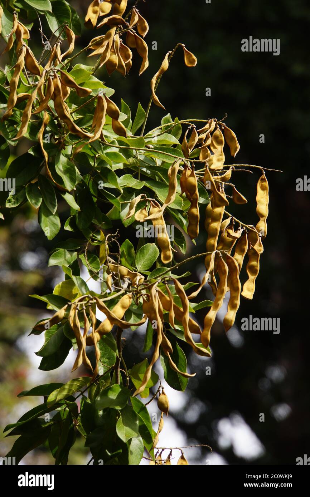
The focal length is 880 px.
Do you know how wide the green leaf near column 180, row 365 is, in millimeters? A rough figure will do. 25 mm.
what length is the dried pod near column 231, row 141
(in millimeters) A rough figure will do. 36 mm.
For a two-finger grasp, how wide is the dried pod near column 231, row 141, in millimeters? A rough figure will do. 12 mm.
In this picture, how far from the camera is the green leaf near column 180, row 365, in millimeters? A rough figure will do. 933 mm.
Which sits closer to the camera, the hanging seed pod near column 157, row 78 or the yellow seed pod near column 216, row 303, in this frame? The yellow seed pod.
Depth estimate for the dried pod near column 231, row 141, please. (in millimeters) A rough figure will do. 958 mm.
